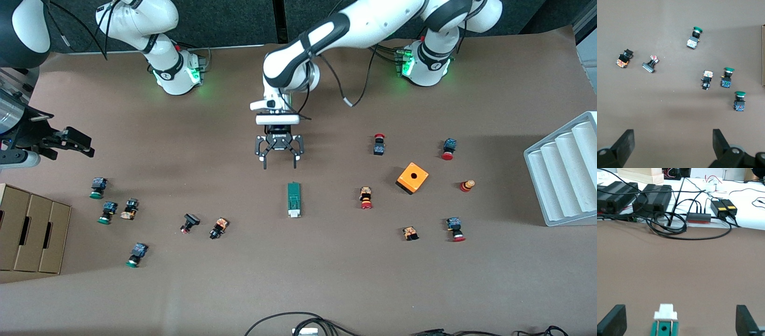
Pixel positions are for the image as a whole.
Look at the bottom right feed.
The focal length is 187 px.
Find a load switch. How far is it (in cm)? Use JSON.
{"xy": [664, 334], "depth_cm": 28.8}
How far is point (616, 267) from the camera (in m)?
0.473
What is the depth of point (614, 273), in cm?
45.6
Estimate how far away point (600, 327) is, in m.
0.116
